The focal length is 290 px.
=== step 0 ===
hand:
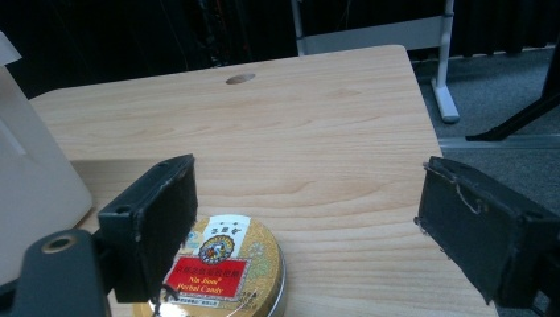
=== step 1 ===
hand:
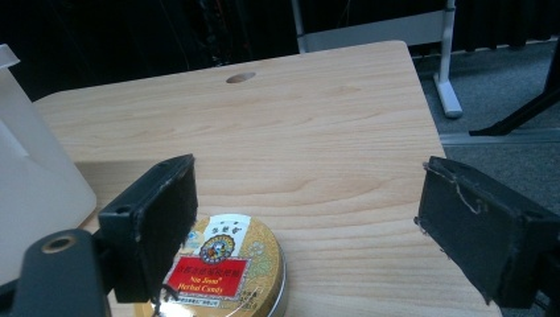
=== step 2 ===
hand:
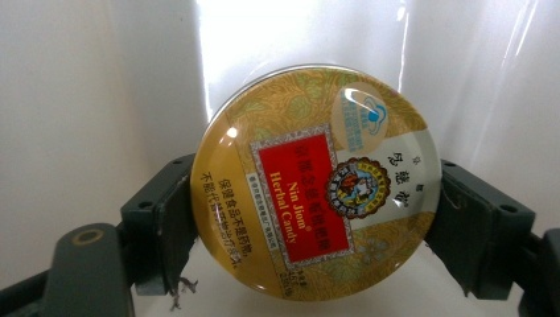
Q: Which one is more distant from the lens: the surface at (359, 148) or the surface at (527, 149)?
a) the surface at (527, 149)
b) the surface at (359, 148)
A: a
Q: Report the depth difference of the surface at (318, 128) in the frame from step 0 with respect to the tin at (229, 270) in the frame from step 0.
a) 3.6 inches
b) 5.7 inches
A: b
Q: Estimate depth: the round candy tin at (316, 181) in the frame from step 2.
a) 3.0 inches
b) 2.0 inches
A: a
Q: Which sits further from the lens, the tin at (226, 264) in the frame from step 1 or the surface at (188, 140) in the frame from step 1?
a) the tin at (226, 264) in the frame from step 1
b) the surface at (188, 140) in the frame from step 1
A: b
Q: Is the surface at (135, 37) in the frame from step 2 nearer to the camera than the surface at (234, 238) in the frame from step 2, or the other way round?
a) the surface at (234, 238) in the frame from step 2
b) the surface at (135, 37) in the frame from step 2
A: a
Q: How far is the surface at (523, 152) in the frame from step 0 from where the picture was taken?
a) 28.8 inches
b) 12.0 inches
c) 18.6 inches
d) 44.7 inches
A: d
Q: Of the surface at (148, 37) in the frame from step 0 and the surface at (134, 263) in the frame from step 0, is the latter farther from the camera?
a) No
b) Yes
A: a
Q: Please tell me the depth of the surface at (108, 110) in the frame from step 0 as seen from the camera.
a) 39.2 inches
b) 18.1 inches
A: b
